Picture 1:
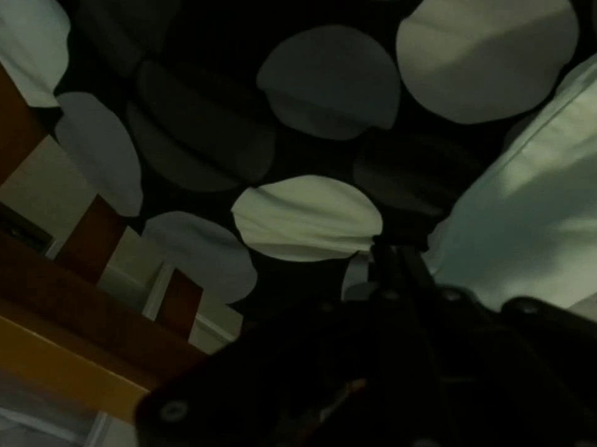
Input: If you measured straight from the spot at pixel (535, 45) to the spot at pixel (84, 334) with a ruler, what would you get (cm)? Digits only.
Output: 35.4
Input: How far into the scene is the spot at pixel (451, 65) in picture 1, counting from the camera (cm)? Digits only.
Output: 26.8
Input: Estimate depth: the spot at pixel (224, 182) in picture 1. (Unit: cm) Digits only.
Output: 34.6
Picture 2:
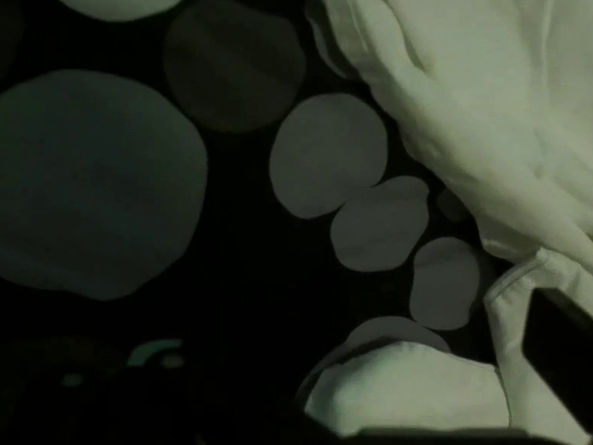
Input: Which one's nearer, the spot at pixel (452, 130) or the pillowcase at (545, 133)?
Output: spot at pixel (452, 130)
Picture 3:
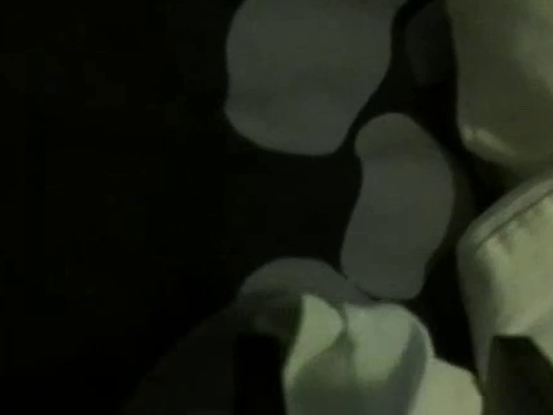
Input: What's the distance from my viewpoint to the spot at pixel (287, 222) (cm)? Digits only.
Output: 19.8
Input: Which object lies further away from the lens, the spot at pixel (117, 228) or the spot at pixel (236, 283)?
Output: spot at pixel (236, 283)
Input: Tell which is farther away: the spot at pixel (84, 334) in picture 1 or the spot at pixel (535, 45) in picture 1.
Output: spot at pixel (84, 334) in picture 1
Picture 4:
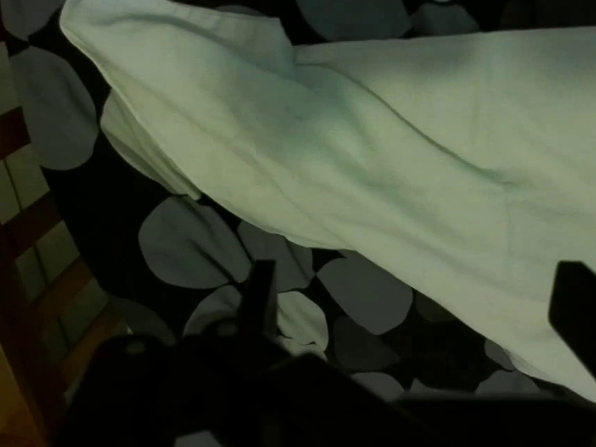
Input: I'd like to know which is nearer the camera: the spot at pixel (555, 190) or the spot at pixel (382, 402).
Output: spot at pixel (382, 402)
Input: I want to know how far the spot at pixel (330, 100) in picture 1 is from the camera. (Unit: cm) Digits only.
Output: 30.6
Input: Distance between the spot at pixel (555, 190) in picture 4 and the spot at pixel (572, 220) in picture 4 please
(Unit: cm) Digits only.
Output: 3.4
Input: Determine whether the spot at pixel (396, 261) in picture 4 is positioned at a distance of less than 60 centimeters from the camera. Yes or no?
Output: Yes.
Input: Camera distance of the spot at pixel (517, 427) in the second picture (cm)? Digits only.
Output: 25.9
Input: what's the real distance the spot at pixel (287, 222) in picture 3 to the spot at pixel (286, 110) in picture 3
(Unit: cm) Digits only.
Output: 2.4
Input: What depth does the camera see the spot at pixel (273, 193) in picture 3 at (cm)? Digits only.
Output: 19.2
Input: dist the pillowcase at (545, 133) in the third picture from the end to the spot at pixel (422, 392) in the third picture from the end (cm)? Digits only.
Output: 13.3
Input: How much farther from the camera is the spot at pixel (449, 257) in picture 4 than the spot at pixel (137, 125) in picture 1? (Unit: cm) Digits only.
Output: 8.9
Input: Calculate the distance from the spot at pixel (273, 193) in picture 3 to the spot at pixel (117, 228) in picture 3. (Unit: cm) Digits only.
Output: 4.4
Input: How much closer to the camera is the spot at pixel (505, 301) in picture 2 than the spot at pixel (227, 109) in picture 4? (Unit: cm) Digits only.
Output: 12.2
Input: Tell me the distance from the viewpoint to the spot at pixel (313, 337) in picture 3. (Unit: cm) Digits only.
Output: 17.8
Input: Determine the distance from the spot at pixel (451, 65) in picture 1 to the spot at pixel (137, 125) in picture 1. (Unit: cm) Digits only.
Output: 22.6
